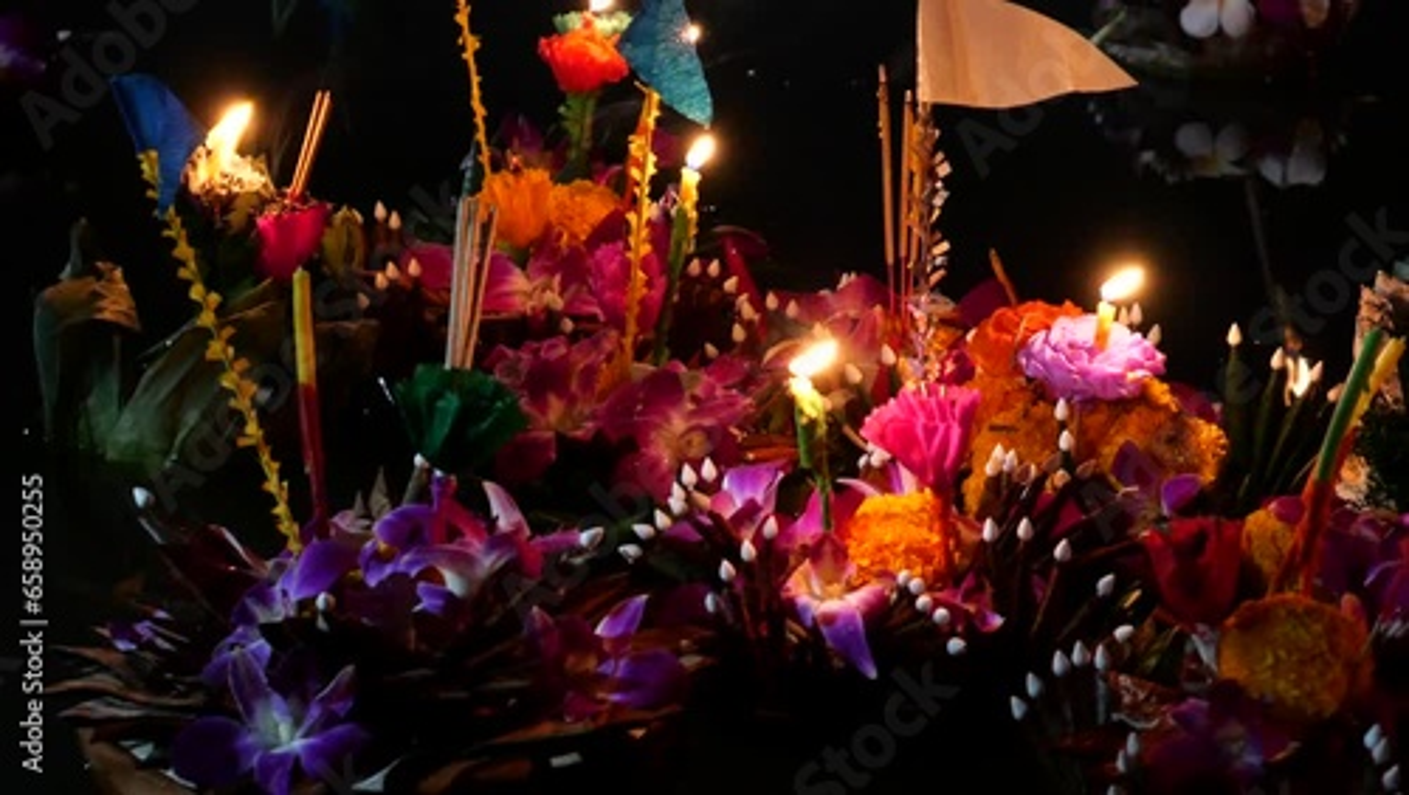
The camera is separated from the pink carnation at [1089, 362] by 135.6 cm.
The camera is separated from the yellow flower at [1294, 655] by 115.8 cm.
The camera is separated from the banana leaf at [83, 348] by 156.0 cm.
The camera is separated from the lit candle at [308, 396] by 124.0 cm.
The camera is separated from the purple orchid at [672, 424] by 139.5 cm.
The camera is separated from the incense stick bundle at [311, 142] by 151.4 cm.
